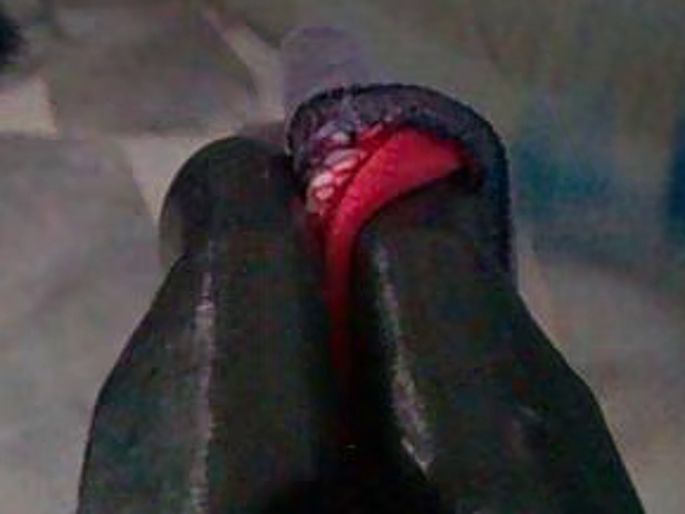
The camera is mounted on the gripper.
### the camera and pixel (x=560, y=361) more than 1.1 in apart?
yes

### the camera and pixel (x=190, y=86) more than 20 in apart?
yes

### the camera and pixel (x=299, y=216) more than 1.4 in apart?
yes

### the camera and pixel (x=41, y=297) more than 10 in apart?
yes

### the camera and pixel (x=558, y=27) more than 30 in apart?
no

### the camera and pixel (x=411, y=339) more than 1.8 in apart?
yes

